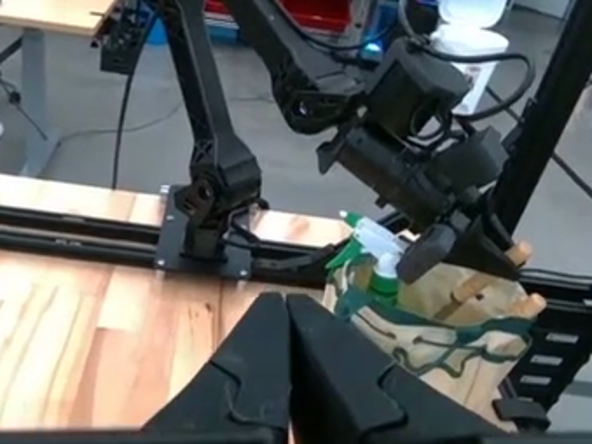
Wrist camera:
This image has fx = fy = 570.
**Question:** Would you say the spot at pixel (x=79, y=21) lies more than 3.8 m from where the camera is? (yes/no)
**Answer:** No

**Question:** Kindly provide the distance between the spot at pixel (x=79, y=21) and the spot at pixel (x=467, y=203). Reply in plain English.
**Answer:** Estimated: 1.66 m.

**Question:** What is the depth value of the spot at pixel (x=467, y=203)? Reply in plain English.
**Answer:** It's roughly 0.55 m from the lens.

**Question:** Along the viewing direction, how far away is the spot at pixel (x=526, y=32)? Reply in plain English.
**Answer:** Roughly 5.37 m from the viewpoint.

**Question:** Find the depth of the spot at pixel (x=61, y=62). Reply in plain English.
**Answer:** Looks like 3.46 m.

**Question:** What's the 3D distance the spot at pixel (x=65, y=285) to the spot at pixel (x=428, y=341)? Reply in plain English.
**Answer:** Estimated: 0.42 m.

**Question:** how far away is the spot at pixel (x=428, y=341) from the camera in this shot
Reply in plain English.
**Answer:** About 0.55 m from the camera.

